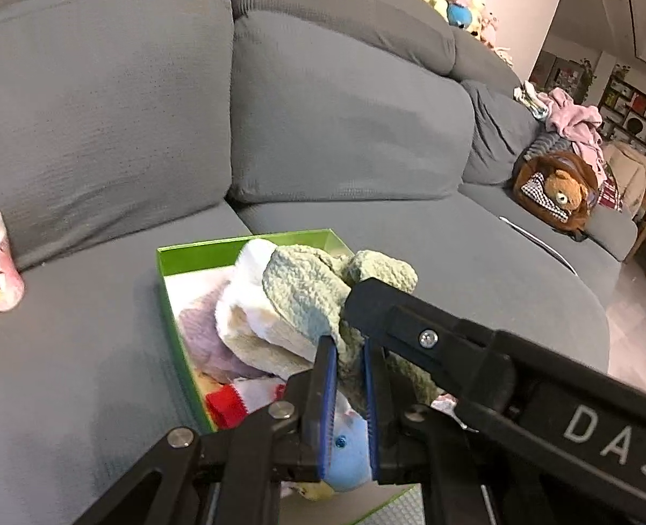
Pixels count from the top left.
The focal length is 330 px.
The actual distance between the pale green fuzzy cloth at (302,289) and the teddy bear at (562,189) is close to 111.8 cm.
Of the two, the teddy bear at (562,189) and the green box at (167,267), the one nearest the camera is the green box.
Looking at the light blue plush at (349,460) and the pale green fuzzy cloth at (302,289), the one further back is the light blue plush.
The light blue plush at (349,460) lies at a distance from the green box at (167,267) of about 22.5 cm.
